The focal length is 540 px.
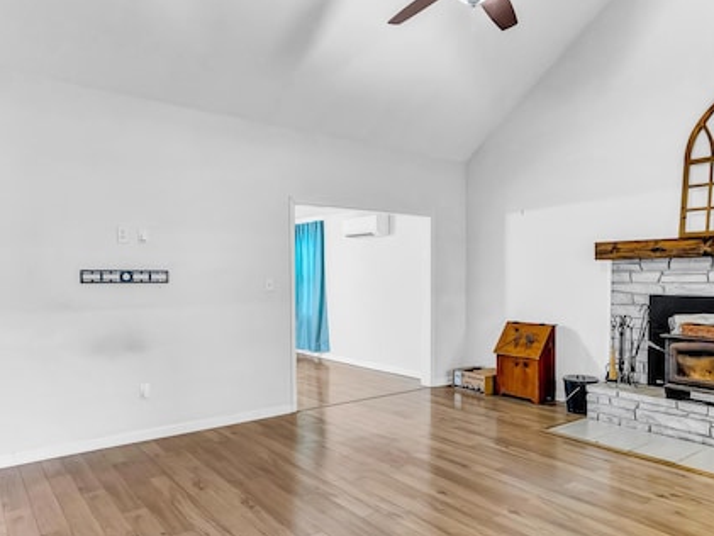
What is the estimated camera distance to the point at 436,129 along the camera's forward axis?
5.67 metres

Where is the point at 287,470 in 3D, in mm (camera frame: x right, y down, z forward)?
(-449, 1329, 3545)

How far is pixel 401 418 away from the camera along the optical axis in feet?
15.8

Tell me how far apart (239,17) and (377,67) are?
1272 mm

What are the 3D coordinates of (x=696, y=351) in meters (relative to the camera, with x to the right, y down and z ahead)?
(2.61, 0.65, 4.07)

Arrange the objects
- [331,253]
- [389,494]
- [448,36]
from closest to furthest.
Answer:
[389,494]
[448,36]
[331,253]

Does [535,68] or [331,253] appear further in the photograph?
[331,253]

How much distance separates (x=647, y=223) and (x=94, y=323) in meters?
4.56

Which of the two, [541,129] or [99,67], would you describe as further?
[541,129]

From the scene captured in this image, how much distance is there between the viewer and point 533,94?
220 inches

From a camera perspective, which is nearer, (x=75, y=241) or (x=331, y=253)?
(x=75, y=241)

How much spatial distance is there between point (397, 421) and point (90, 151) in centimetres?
323

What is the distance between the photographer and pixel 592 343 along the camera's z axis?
16.6 ft

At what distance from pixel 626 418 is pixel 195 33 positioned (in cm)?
442

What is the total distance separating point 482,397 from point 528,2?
368 cm

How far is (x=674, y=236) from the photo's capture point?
446cm

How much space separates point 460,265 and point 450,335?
2.66 ft

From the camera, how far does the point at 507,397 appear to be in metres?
5.48

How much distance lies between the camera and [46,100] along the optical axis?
388 centimetres

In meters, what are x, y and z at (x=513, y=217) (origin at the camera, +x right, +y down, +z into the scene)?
(1.68, -0.53, 5.79)

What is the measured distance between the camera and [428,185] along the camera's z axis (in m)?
5.98

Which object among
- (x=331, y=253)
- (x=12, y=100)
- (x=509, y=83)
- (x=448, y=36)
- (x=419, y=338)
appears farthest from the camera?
(x=331, y=253)

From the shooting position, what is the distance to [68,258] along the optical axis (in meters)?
3.93
